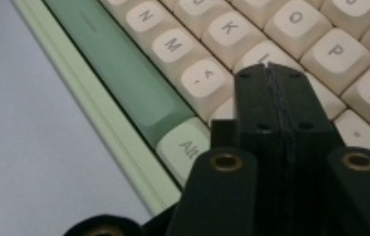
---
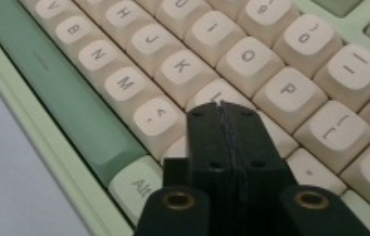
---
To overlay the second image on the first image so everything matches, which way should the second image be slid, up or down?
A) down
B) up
B) up
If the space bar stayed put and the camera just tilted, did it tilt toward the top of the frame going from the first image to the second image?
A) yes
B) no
A) yes
